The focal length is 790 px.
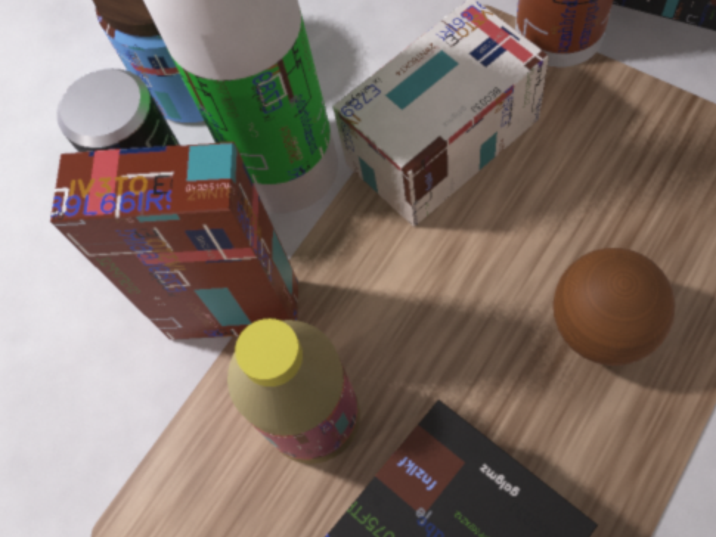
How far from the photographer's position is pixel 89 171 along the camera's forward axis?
387 mm

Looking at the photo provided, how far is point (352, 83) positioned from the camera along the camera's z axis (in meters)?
0.604

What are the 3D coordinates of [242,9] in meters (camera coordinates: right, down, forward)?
(-0.056, -0.126, 0.391)

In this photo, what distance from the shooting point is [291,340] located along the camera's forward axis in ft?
1.241

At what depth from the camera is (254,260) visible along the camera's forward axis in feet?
1.380

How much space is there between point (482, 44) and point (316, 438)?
0.273 metres

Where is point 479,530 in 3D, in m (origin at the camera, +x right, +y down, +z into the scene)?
(0.062, 0.133, 0.399)

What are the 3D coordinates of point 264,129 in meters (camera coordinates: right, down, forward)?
(-0.054, -0.082, 0.472)

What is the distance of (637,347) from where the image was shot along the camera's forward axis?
44.3 centimetres

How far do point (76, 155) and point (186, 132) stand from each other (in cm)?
21.6

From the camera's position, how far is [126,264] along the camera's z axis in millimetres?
423

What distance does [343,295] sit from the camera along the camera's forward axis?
532 millimetres

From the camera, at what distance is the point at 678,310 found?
501 millimetres

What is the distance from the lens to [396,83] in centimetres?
51.0
